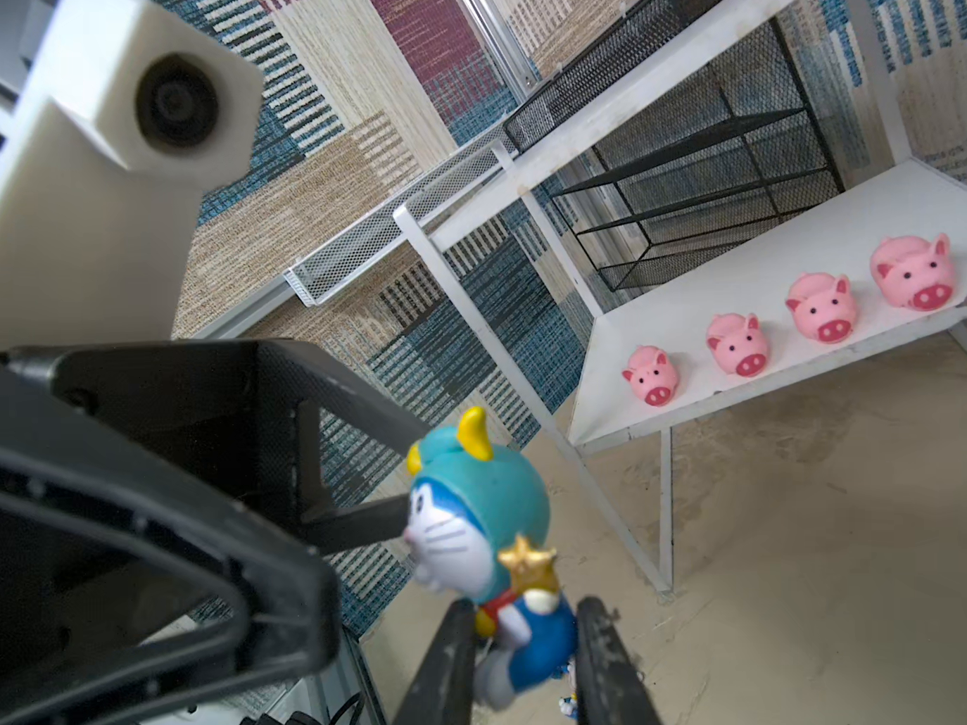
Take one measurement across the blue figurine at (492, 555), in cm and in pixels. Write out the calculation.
Actual span ≈ 2.4 cm
Edge pixels: (429, 587), (547, 528)
Span in pixels = sqrt((547 - 429)^2 + (587 - 528)^2) = 132 px
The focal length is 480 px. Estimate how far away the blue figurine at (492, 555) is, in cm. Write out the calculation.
Distance = focal length * actual span / span in pixels = 480 * 2.4 / 132 = 8.7 cm
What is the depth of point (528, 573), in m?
0.082
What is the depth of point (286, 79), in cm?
64.0
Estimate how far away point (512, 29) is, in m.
0.761
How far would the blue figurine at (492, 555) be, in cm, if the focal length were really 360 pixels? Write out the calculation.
Distance = focal length * actual span / span in pixels = 360 * 2.4 / 132 = 6.5 cm
